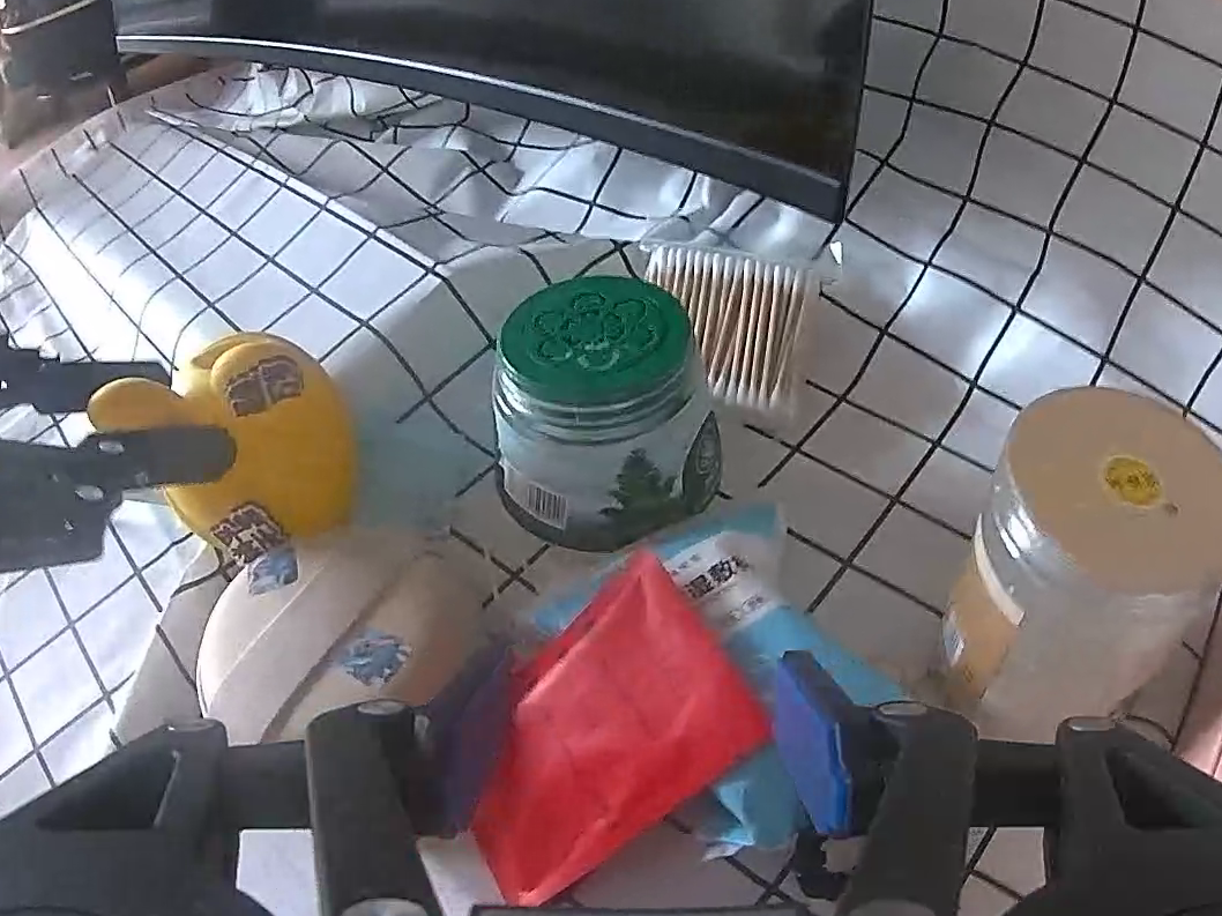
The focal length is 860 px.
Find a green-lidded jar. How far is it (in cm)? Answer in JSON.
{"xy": [601, 416], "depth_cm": 27.0}
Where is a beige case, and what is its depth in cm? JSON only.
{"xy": [329, 647], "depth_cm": 24.3}
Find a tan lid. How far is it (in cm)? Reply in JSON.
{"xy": [1092, 555], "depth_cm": 19.0}
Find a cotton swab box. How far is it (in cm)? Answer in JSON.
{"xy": [734, 312], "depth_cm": 36.6}
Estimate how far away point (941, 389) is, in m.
0.366
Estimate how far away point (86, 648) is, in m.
0.297
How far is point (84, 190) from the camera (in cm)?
52.8
